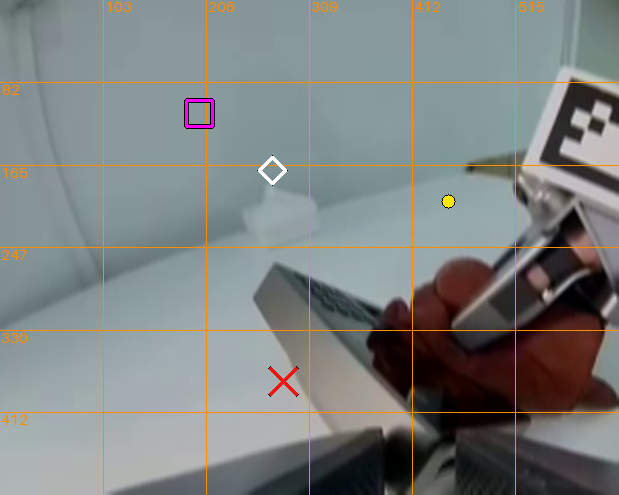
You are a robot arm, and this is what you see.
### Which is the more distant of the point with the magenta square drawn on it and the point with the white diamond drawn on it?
point with the white diamond drawn on it

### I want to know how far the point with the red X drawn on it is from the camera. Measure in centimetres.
27.2

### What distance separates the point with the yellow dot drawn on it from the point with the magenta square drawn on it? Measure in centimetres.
48.7

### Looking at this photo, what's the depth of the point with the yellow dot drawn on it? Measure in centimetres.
57.9

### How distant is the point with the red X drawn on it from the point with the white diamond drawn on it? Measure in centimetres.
46.4

